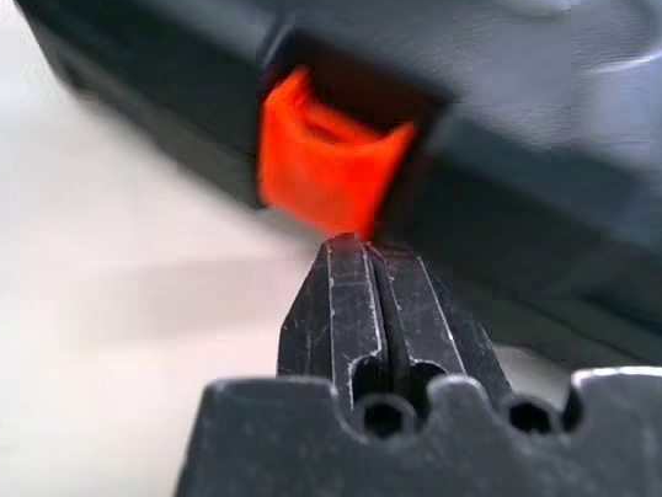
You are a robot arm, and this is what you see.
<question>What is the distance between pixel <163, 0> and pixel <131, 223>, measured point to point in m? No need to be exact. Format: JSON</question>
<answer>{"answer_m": 0.06}</answer>
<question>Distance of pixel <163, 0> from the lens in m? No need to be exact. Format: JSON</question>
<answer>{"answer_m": 0.10}</answer>
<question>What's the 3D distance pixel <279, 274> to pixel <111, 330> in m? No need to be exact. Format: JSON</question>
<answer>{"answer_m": 0.05}</answer>
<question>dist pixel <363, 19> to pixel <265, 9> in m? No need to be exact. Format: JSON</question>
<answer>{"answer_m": 0.02}</answer>
